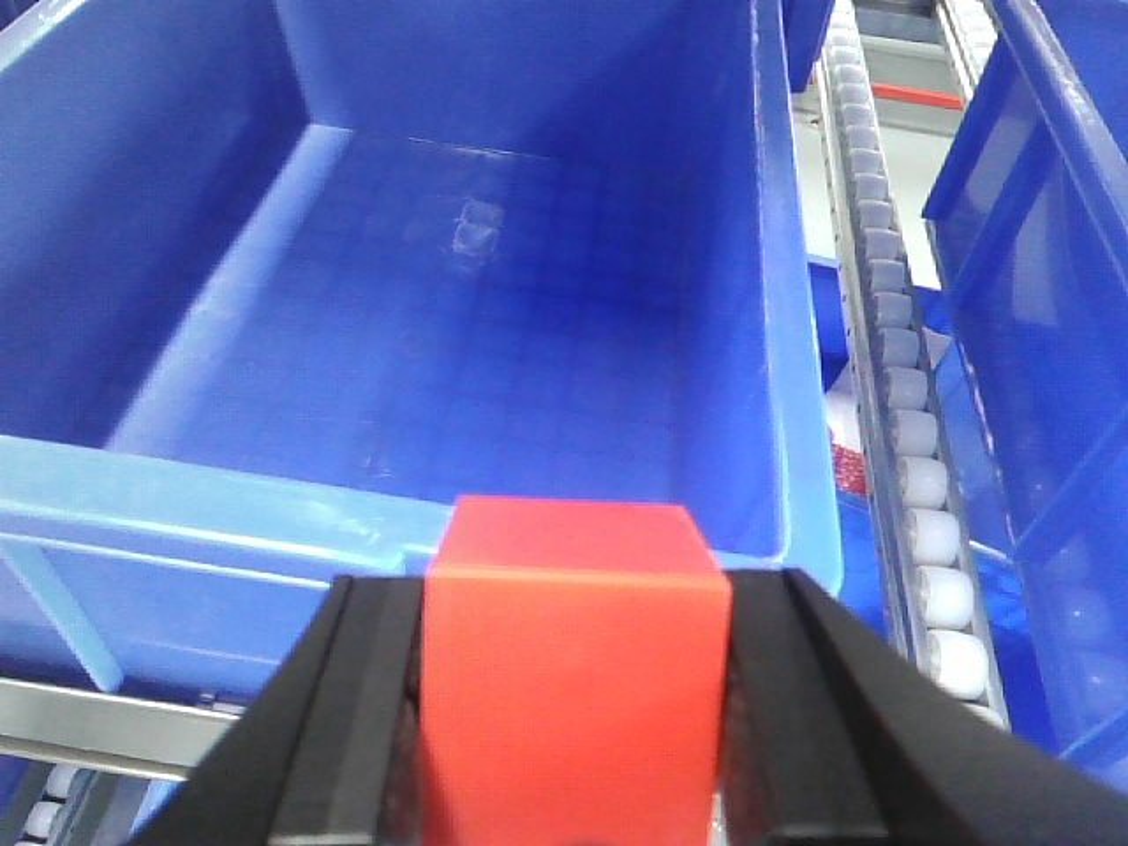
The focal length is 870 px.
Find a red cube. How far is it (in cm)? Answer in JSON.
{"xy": [573, 679], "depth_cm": 9.2}
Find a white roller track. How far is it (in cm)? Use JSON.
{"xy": [899, 408], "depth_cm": 54.4}
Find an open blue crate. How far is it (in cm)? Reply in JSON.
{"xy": [212, 501], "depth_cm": 23.6}
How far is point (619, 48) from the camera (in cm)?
60.1
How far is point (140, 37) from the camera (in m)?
0.470
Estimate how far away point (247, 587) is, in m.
0.266
